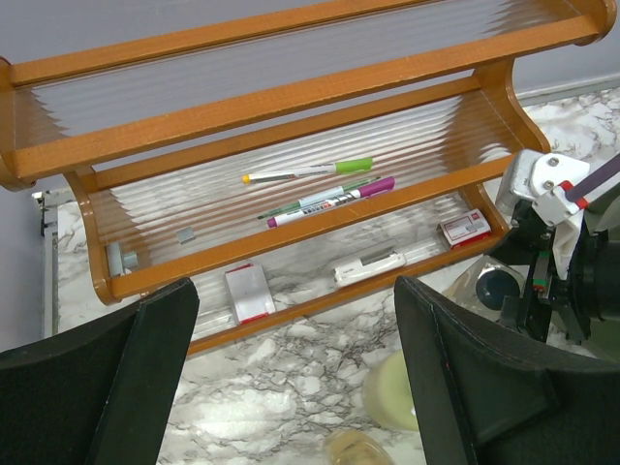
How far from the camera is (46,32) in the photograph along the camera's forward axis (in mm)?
390

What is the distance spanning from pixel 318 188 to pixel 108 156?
0.206m

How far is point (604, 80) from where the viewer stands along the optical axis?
72.4 cm

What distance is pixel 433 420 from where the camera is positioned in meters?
0.105

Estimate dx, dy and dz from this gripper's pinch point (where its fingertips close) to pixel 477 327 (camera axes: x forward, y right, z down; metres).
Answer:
(-0.058, 0.047, 0.003)

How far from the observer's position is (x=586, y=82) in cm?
71.8

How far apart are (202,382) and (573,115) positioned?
75.7cm

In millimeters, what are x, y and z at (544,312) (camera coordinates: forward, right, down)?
(276, 170, 55)

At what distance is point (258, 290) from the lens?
497 millimetres

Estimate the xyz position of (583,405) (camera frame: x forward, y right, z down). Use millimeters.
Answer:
(49, 35, 22)

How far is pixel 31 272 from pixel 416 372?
0.588 metres

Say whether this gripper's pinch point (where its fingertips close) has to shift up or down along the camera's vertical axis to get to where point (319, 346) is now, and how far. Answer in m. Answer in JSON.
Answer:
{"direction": "down", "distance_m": 0.120}

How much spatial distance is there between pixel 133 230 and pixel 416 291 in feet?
1.102

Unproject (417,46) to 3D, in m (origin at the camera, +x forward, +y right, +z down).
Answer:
(0.324, 0.089, -0.165)

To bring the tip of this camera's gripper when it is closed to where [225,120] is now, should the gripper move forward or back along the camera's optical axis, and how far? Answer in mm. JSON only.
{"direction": "forward", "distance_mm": 115}

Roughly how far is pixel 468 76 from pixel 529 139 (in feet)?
0.385

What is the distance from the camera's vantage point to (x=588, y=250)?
0.268 m

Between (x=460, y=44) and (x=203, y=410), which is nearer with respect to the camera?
(x=460, y=44)

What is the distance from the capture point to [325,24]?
0.321 m

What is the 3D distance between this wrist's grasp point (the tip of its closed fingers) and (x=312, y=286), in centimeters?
37.4

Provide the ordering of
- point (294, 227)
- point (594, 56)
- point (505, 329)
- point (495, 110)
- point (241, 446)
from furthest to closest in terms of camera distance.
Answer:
point (594, 56)
point (495, 110)
point (241, 446)
point (294, 227)
point (505, 329)

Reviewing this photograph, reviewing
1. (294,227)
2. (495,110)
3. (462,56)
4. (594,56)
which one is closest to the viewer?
(462,56)

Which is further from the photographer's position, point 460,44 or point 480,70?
point 480,70

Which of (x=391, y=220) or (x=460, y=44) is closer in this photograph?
(x=460, y=44)

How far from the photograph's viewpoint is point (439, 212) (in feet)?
1.902

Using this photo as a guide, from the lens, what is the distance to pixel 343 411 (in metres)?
0.454

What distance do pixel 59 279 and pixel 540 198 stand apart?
1.857 feet
